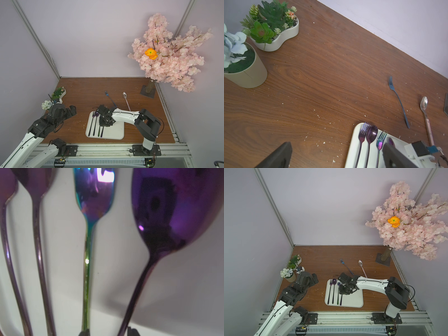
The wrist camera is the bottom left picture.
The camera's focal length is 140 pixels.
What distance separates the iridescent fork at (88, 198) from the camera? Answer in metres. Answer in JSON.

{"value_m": 0.077}

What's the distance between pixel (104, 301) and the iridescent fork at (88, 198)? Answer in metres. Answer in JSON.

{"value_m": 0.068}

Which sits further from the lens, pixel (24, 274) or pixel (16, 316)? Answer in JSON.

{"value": "pixel (16, 316)"}

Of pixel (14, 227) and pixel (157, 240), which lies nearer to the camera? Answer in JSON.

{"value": "pixel (157, 240)"}

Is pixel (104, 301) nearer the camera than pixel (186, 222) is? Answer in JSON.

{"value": false}

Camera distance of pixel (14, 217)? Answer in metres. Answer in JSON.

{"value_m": 0.102}

